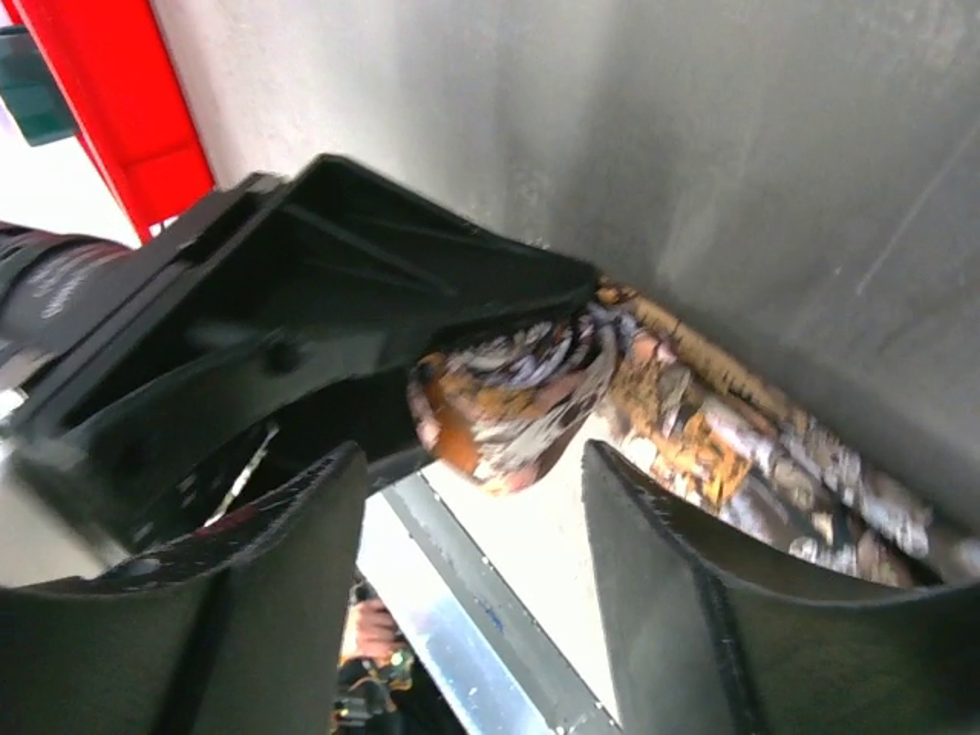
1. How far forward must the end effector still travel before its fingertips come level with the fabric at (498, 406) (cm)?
0.7 cm
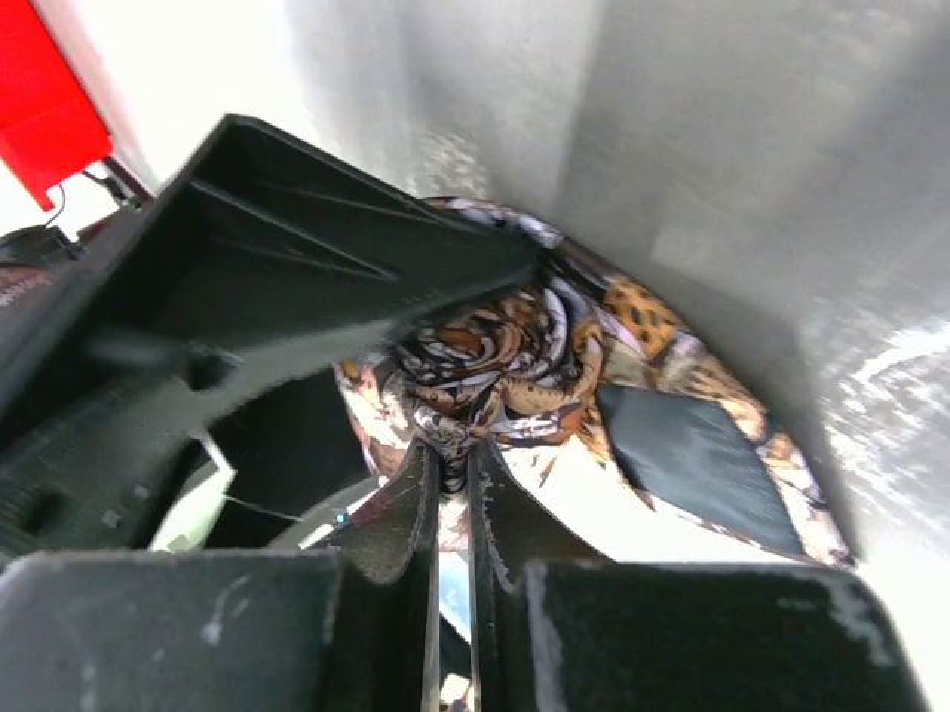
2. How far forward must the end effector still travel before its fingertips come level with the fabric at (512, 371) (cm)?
1.1 cm
